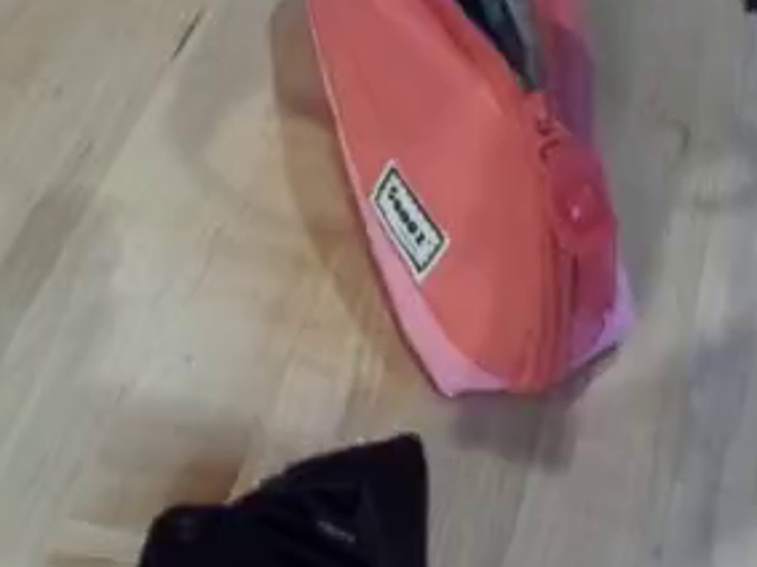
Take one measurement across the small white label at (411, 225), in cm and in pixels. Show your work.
True size ~ 3.4 cm
Edge pixels: (382, 177), (433, 262)
Size in pixels = sqrt((433 - 382)**2 + (262 - 177)**2) = 99 px
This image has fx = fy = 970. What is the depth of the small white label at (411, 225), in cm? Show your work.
Depth = focal length * true size / size in pixels = 970 * 3.4 / 99 = 33.3 cm
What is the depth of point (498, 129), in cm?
27.7
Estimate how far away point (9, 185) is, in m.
0.362
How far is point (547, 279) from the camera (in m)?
0.284
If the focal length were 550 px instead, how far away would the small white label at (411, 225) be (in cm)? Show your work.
Depth = focal length * true size / size in pixels = 550 * 3.4 / 99 = 18.9 cm
